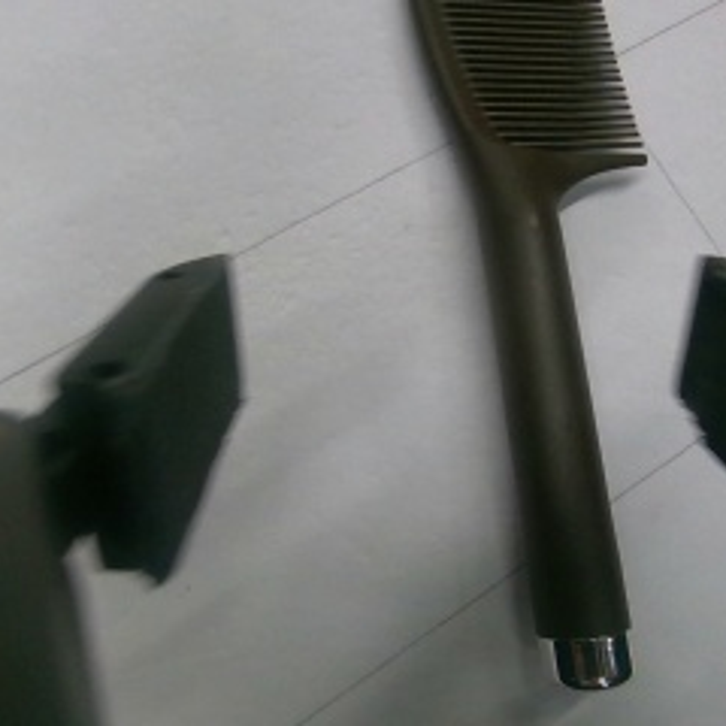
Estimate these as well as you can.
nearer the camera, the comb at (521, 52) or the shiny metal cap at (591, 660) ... the shiny metal cap
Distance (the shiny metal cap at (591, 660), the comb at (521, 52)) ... 0.14 meters
